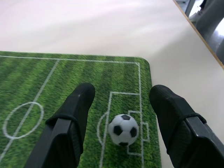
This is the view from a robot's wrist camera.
Query: The soccer ball at 122,129 width? Reply in plain English.
Result: 24 mm
Query: The soccer ball at 122,129 is how far from the camera? Reply in plain English.
Result: About 108 mm.
